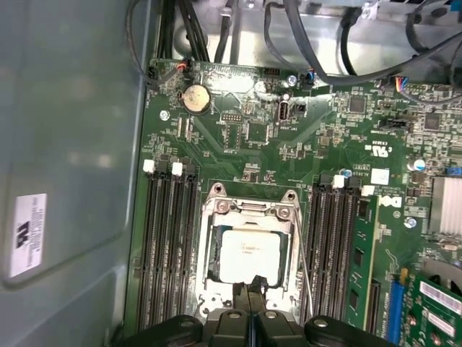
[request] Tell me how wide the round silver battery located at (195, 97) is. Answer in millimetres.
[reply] About 22 millimetres.
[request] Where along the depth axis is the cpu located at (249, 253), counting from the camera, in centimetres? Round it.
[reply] About 21 centimetres.
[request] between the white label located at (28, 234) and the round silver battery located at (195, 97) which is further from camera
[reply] The round silver battery.
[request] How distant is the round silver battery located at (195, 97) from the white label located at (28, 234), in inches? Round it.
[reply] About 6 inches.
